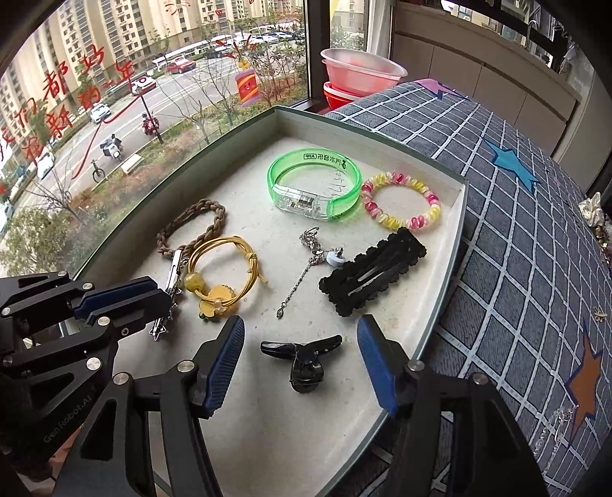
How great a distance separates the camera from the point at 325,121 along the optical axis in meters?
0.20

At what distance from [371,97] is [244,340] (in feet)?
1.25

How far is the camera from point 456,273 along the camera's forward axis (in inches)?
5.89

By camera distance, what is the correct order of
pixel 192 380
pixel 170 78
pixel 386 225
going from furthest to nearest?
1. pixel 170 78
2. pixel 386 225
3. pixel 192 380

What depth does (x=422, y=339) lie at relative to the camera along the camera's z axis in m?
0.10

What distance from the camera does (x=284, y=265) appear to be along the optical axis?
153 millimetres

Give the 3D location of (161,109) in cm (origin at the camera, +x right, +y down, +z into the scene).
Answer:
(-46.3, -50.9, 56.8)

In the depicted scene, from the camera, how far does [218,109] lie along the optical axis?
2.422 feet

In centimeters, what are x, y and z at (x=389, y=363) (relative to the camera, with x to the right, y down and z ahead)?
(3.4, 3.8, 7.7)

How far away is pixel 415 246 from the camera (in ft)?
0.49

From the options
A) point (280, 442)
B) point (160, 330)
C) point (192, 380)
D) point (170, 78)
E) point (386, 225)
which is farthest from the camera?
point (170, 78)

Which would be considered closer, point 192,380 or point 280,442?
point 192,380

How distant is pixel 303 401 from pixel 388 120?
324 mm

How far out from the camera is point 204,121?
2.379 feet

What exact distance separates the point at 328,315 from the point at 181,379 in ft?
0.30

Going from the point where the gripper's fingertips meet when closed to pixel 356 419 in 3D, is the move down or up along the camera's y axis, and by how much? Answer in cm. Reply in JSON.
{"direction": "down", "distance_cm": 5.1}

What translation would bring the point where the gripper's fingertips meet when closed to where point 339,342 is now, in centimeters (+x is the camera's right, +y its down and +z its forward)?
(2.0, 0.7, -0.9)

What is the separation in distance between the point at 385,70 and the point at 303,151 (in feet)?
3.65

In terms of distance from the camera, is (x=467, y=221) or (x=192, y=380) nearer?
(x=192, y=380)

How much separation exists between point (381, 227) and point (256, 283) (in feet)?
0.32

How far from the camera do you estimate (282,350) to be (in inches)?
4.52

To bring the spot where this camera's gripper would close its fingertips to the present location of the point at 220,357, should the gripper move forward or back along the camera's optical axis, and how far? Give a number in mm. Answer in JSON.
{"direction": "back", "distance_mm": 49}

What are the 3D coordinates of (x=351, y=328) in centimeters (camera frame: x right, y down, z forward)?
(3.0, 3.9, 13.2)

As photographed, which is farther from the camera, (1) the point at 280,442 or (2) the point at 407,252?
(2) the point at 407,252

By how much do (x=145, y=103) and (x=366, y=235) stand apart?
80.0cm

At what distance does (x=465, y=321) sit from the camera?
13.2 centimetres

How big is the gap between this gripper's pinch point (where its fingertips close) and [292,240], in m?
0.06
